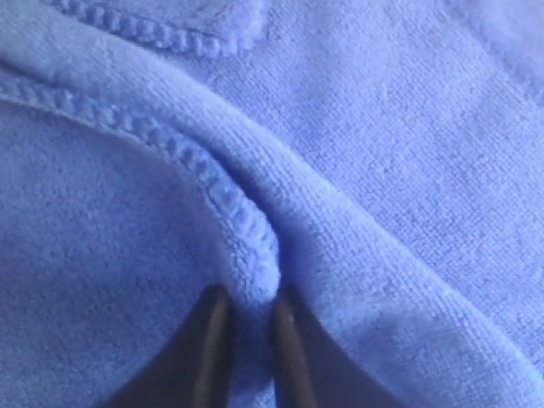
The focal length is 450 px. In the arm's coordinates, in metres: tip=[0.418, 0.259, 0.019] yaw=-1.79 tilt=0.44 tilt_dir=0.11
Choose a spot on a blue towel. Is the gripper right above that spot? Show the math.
Blue towel: at (344, 150)
Spot straight below the gripper: (253, 331)
Error right in the picture: about 0.023 m
Error up in the picture: about 0.048 m
Picture right, in the arm's axes = (cos(yaw), sin(yaw)) = (cos(-1.79), sin(-1.79)) = (-0.217, -0.976)
Picture up, in the arm's axes = (-sin(yaw), cos(yaw)) = (0.976, -0.217)
Move = error right * picture right + error up * picture up = 0.023 * (-0.217, -0.976) + 0.048 * (0.976, -0.217) = (0.042, -0.033) m
Goal = tip + move = (0.418, 0.259) + (0.042, -0.033) = (0.460, 0.226) m
Distance to move = sqrt(0.042^2 + (-0.033)^2) = 0.053 m
Lined up (within 0.02 m)? 0.053 >= 0.02, so no
